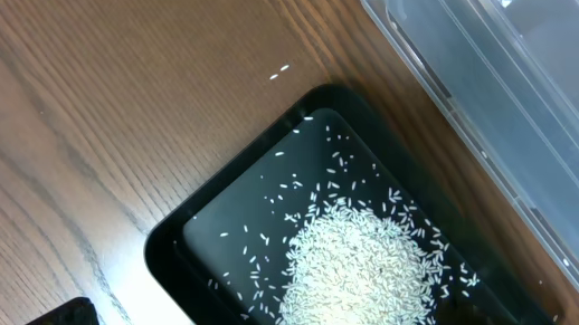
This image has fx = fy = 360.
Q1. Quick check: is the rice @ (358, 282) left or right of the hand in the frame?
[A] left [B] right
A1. [B]

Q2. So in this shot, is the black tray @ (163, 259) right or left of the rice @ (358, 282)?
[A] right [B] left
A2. [B]

